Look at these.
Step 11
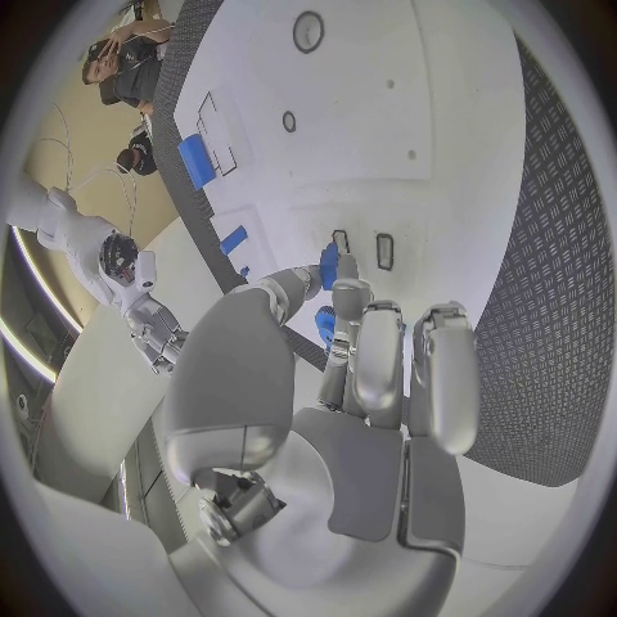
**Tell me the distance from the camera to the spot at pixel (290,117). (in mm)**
92 mm

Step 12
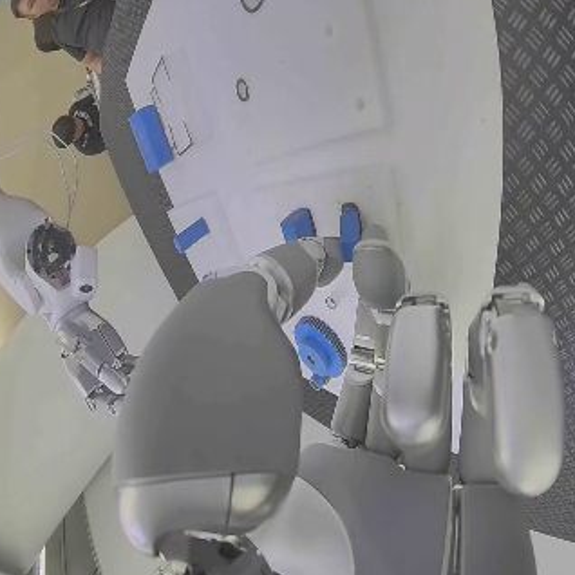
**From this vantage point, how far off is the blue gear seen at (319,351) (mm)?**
225 mm

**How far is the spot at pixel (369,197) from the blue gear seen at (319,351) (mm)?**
136 mm

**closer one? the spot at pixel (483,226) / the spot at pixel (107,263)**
The spot at pixel (483,226)

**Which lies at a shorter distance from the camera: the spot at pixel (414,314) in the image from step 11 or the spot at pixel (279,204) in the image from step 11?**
The spot at pixel (414,314) in the image from step 11

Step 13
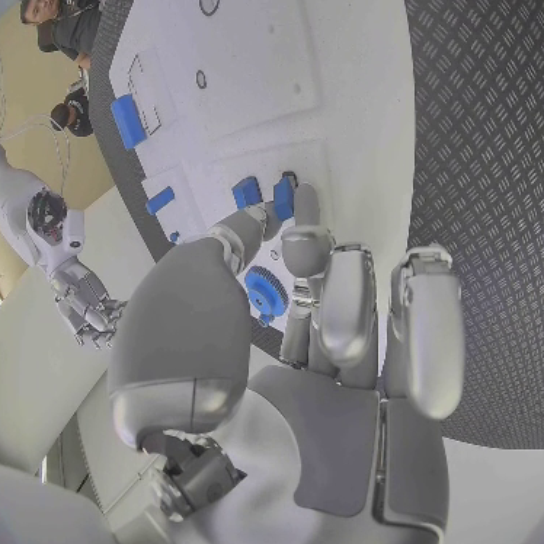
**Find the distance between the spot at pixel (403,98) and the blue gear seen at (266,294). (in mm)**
194 mm

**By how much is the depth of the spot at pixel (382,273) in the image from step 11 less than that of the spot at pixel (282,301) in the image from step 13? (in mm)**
95 mm

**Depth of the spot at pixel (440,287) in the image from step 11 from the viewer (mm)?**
103 mm

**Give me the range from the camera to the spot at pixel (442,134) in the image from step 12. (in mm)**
84 mm

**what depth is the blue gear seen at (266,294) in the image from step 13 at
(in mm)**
226 mm

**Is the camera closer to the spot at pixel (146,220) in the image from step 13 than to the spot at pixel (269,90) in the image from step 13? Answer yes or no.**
No

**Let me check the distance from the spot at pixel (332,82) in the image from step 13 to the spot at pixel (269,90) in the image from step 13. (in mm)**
38 mm

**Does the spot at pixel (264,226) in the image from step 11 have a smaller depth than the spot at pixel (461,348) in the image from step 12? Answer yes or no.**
No

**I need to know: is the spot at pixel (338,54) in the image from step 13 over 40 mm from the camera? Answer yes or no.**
Yes

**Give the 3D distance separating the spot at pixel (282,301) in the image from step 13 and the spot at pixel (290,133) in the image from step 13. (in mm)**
147 mm

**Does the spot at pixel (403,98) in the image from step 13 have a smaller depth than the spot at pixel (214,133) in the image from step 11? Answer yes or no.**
Yes

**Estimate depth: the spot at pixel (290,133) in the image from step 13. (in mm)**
111 mm

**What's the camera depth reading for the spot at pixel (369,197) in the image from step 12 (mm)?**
121 mm

